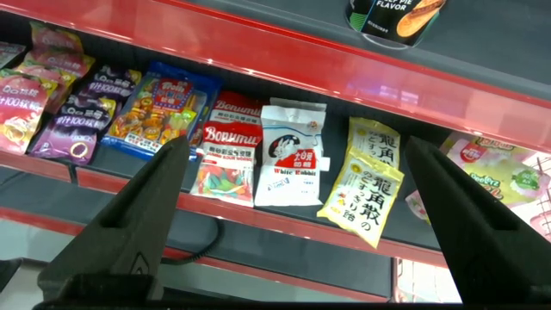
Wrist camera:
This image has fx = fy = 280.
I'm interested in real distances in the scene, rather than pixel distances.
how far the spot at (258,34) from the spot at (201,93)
My estimate is 465 mm.
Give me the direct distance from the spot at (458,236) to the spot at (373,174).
Looks like 571 mm.
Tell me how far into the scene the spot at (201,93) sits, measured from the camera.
Somewhere near 651 mm.
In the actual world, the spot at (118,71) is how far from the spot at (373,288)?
I get 968 mm.
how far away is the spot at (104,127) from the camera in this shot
Estimated at 590 mm.
